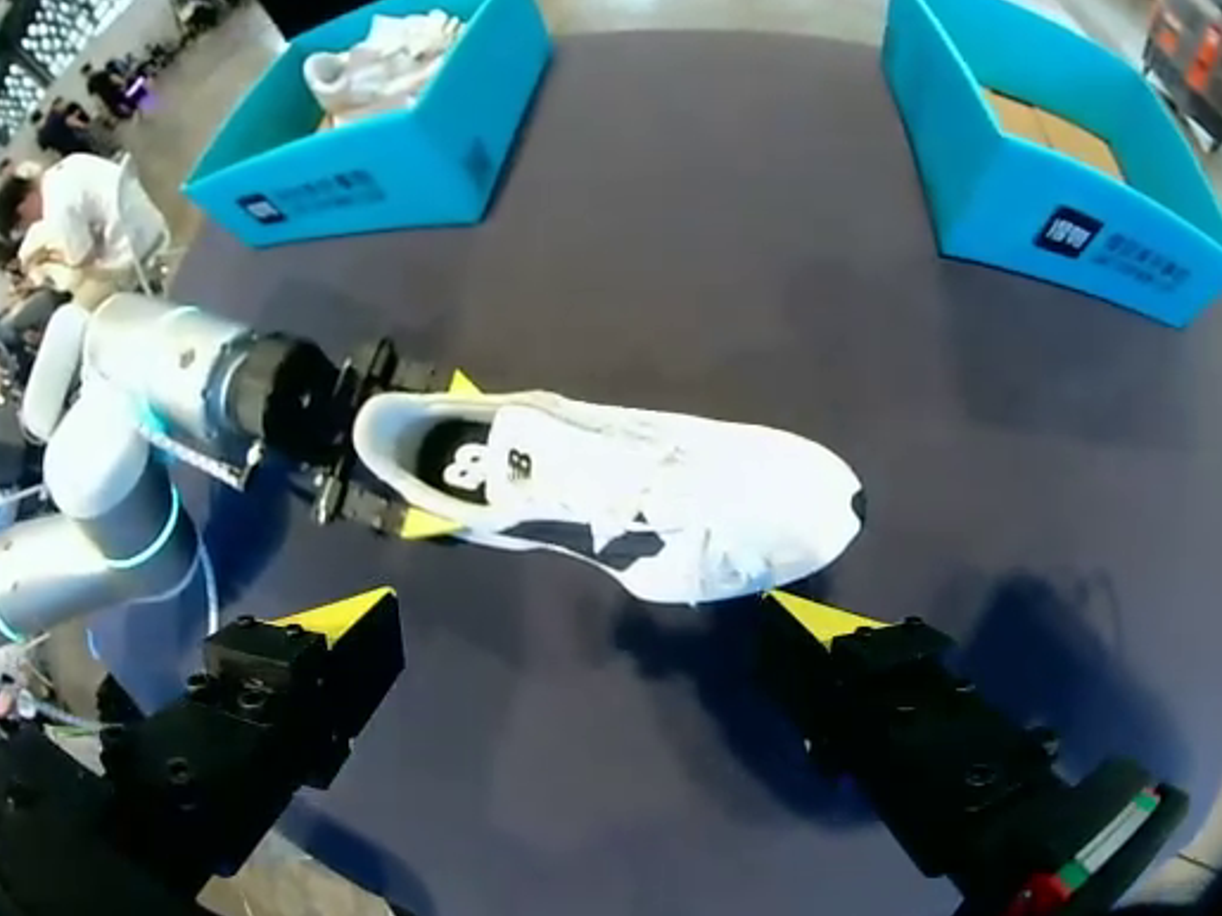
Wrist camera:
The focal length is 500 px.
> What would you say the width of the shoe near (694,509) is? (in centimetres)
About 8.5 centimetres, judging by the image.
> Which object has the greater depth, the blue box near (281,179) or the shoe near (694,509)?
the blue box
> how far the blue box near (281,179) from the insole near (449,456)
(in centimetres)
My estimate is 34.0 centimetres.
